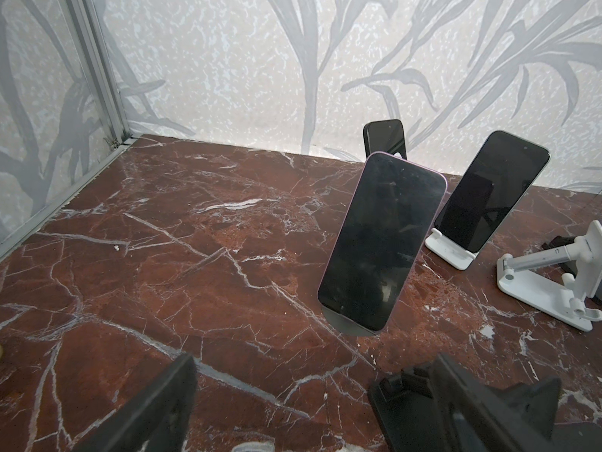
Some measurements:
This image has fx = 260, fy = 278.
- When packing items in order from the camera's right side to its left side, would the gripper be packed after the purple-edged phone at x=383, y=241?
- Yes.
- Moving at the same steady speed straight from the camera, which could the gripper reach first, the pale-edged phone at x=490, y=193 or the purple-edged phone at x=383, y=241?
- The purple-edged phone.
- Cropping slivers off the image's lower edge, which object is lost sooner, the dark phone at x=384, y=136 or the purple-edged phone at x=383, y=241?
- The purple-edged phone.
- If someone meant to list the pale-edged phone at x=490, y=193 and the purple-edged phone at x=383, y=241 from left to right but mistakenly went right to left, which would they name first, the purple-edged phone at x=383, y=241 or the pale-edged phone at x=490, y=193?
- The pale-edged phone.
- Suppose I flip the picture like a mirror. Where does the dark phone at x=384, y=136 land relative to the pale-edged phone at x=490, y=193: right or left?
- Right.
